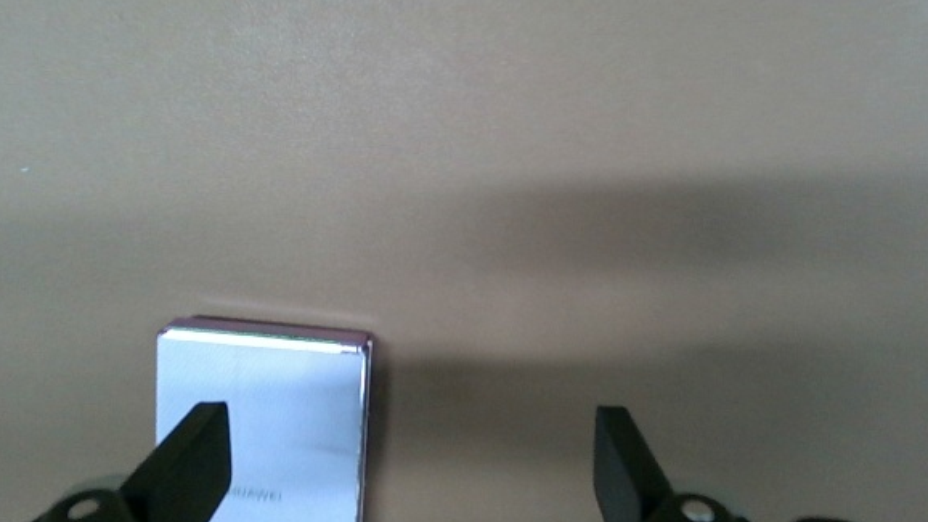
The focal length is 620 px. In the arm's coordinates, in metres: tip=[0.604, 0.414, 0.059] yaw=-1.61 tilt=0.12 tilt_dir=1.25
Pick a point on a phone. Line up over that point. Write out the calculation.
Phone: at (267, 442)
Where the gripper would land: (447, 348)
Gap right in the image ≈ -0.061 m
Gap up in the image ≈ -0.028 m
Image right, in the arm's axes = (cos(yaw), sin(yaw)) = (cos(-1.61), sin(-1.61)) = (-0.039, -0.999)
Image up, in the arm's axes = (-sin(yaw), cos(yaw)) = (0.999, -0.039)
Move = gap right · image right + gap up · image up = -0.061 · (-0.039, -0.999) + (-0.028) · (0.999, -0.039) = (-0.026, 0.062) m
Goal = tip + move = (0.604, 0.414) + (-0.026, 0.062) = (0.578, 0.476) m
Length of the move = √((-0.026)² + 0.062²) = 0.067 m
Lined up before moving (within 0.02 m)? 0.067 ≥ 0.02, so no
